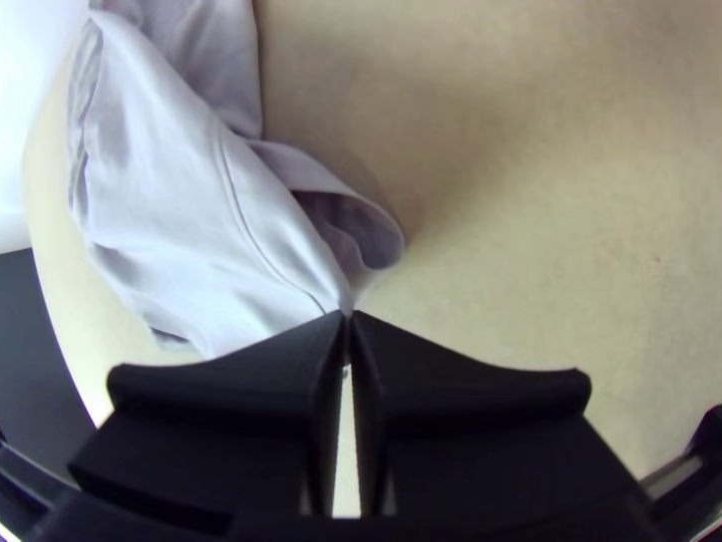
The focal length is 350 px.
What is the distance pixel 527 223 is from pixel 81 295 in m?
0.540

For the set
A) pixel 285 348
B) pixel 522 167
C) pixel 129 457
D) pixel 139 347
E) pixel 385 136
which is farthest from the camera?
pixel 139 347

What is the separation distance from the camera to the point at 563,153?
0.134 metres

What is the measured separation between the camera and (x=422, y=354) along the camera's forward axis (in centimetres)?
6.6

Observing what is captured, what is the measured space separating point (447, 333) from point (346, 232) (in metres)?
0.076

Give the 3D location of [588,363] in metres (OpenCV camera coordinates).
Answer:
(0.122, 0.054, 0.152)

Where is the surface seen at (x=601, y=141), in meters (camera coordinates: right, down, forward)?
(0.114, -0.056, 0.124)

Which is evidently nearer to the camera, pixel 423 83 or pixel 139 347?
pixel 423 83

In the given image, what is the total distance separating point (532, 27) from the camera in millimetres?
120

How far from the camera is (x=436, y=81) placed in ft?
0.482

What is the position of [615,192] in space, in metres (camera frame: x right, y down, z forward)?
(0.121, -0.033, 0.128)

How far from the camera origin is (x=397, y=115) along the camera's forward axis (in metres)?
0.159

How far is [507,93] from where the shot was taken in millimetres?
136

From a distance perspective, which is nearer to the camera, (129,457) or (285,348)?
(129,457)

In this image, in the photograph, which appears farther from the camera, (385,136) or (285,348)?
(385,136)

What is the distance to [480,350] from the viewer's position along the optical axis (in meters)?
0.175

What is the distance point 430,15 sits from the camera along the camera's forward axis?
0.137 metres

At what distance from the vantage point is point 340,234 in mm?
173

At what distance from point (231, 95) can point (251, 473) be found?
20.4 centimetres

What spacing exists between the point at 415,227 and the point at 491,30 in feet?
0.356

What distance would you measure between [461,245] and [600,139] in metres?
0.088

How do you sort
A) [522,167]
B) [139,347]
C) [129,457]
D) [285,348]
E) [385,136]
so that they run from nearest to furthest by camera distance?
1. [129,457]
2. [285,348]
3. [522,167]
4. [385,136]
5. [139,347]

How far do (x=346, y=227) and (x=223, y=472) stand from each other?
148 mm
